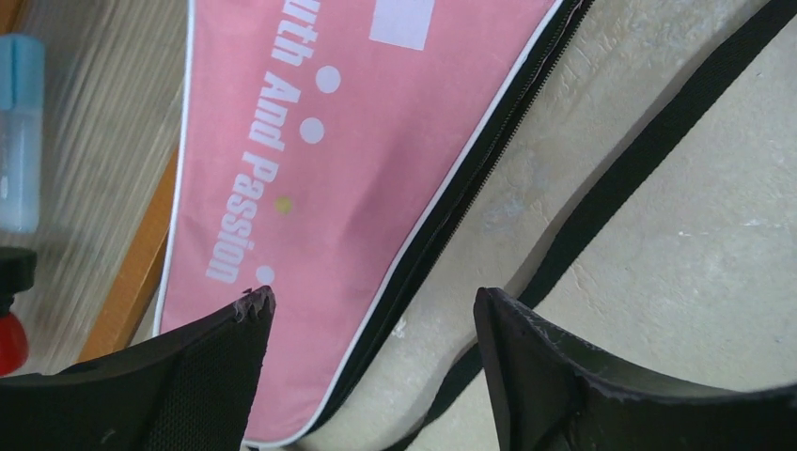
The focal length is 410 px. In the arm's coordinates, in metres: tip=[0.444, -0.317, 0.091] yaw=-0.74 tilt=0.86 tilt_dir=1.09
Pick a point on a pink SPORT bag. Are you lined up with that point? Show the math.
Pink SPORT bag: pixel (358, 99)
Where the gripper would land if it went straight down: (423, 277)
Gap right in the image: about -0.024 m
Gap up in the image: about 0.085 m
Image right, in the arm's axes = (cos(yaw), sin(yaw)) = (cos(-0.74), sin(-0.74)) = (0.738, -0.674)
Image up, in the arm's axes = (-sin(yaw), cos(yaw)) = (0.674, 0.738)
Move = gap right * image right + gap up * image up = -0.024 * (0.738, -0.674) + 0.085 * (0.674, 0.738) = (0.040, 0.079) m
New position = tip + move = (0.444, -0.317) + (0.040, 0.079) = (0.484, -0.238) m
Distance to move = sqrt(0.040^2 + 0.079^2) = 0.089 m
Lined up (within 0.02 m)? 0.089 >= 0.02, so no
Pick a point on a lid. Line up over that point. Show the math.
Lid: pixel (21, 47)
Where the gripper would land if it went straight down: (423, 277)
Gap right in the image: about -0.229 m
Gap up in the image: about 0.129 m
Image right, in the arm's axes = (cos(yaw), sin(yaw)) = (cos(-0.74), sin(-0.74)) = (0.738, -0.674)
Image up, in the arm's axes = (-sin(yaw), cos(yaw)) = (0.674, 0.738)
Move = gap right * image right + gap up * image up = -0.229 * (0.738, -0.674) + 0.129 * (0.674, 0.738) = (-0.082, 0.250) m
New position = tip + move = (0.444, -0.317) + (-0.082, 0.250) = (0.362, -0.067) m
Distance to move = sqrt((-0.082)^2 + 0.250^2) = 0.263 m
Lined up before the move (within 0.02 m)? 0.263 >= 0.02, so no
